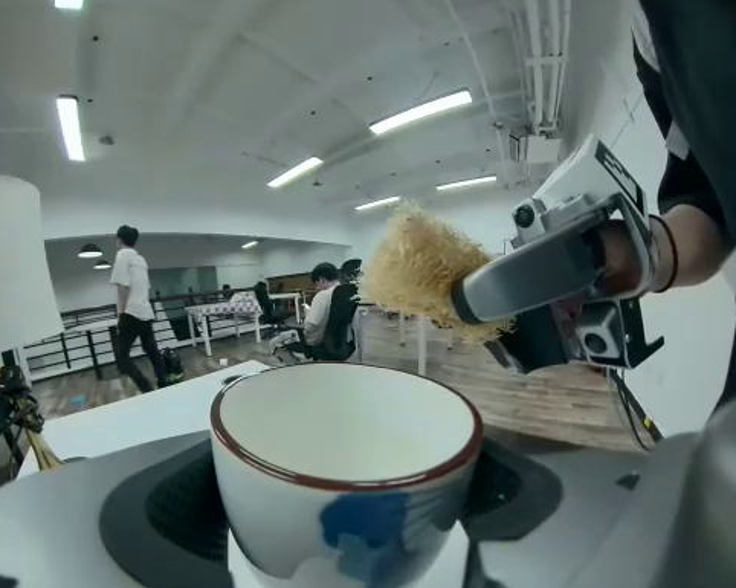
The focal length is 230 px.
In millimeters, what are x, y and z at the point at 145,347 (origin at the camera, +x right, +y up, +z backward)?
(-2172, -493, -1639)

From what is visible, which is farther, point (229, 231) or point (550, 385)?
point (229, 231)

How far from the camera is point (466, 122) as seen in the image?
3.34 metres

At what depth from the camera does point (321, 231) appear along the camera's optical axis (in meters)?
6.39

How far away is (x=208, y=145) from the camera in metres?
3.23

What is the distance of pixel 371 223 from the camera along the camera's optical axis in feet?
22.36

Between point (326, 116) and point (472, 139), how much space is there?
266.4 cm

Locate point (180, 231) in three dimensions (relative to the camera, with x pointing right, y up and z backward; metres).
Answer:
(-3.465, 1.257, -3.496)

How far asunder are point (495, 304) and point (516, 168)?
5732mm

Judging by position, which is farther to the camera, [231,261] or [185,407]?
[231,261]

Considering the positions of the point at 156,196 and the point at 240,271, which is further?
the point at 240,271

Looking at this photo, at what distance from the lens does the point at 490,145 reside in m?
3.92

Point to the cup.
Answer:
[345, 483]

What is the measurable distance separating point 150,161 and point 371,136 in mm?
4086

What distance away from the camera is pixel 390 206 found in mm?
6468

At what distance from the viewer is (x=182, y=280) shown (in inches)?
188.73

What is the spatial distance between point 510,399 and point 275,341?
222.3cm

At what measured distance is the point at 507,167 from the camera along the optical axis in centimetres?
418.9
